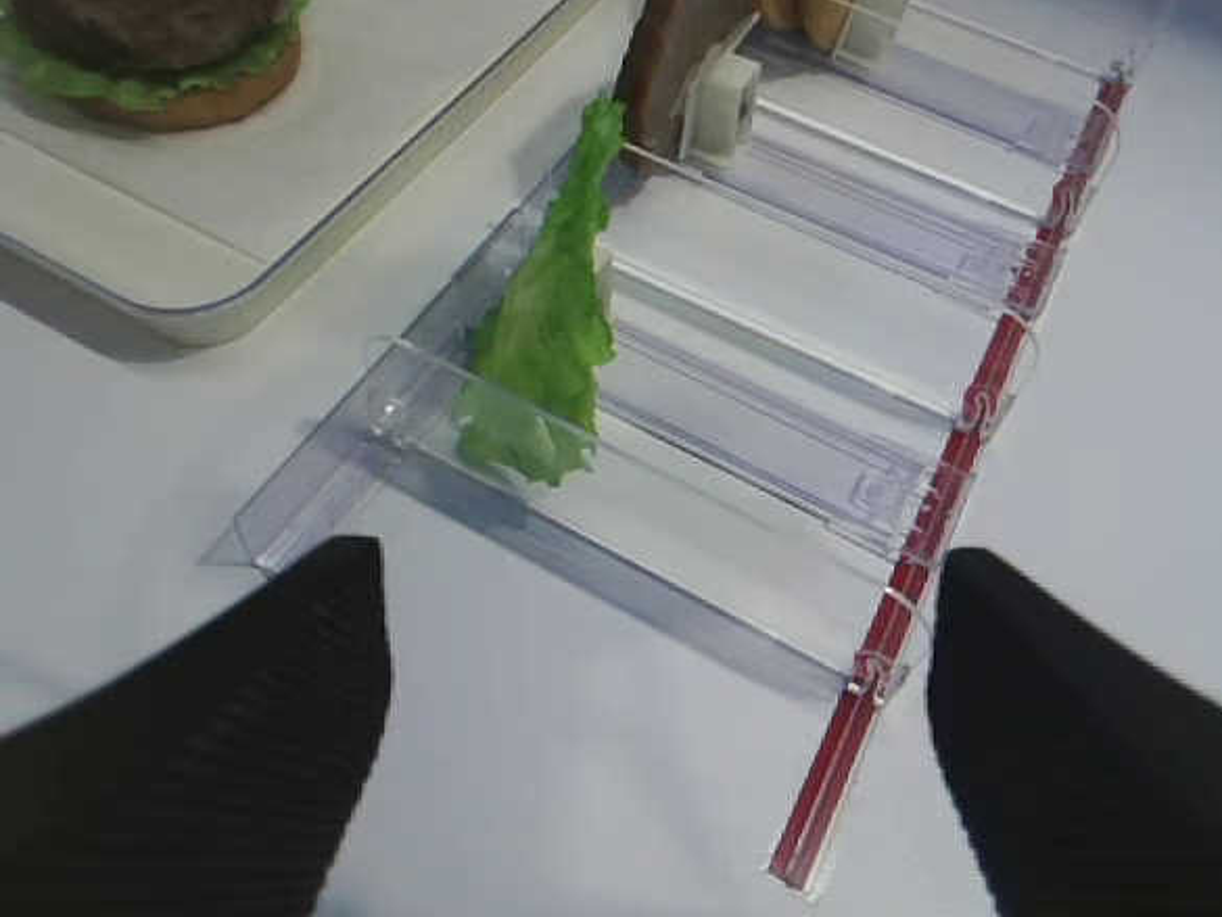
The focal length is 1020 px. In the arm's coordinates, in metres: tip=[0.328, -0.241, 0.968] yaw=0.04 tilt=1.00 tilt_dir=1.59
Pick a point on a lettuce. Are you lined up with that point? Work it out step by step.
Lettuce: pixel (546, 322)
Where the gripper would land if lowered straight down: (643, 873)
Error right in the image: about -0.030 m
Error up in the image: about 0.123 m
Image right, in the arm's axes = (cos(yaw), sin(yaw)) = (cos(0.04), sin(0.04)) = (0.999, 0.040)
Image up, in the arm's axes = (-sin(yaw), cos(yaw)) = (-0.040, 0.999)
Move = error right * image right + error up * image up = -0.030 * (0.999, 0.040) + 0.123 * (-0.040, 0.999) = (-0.035, 0.122) m
Goal = tip + move = (0.328, -0.241) + (-0.035, 0.122) = (0.293, -0.119) m
Distance to move = sqrt((-0.035)^2 + 0.122^2) = 0.127 m
Lined up (within 0.02 m)? 0.127 >= 0.02, so no
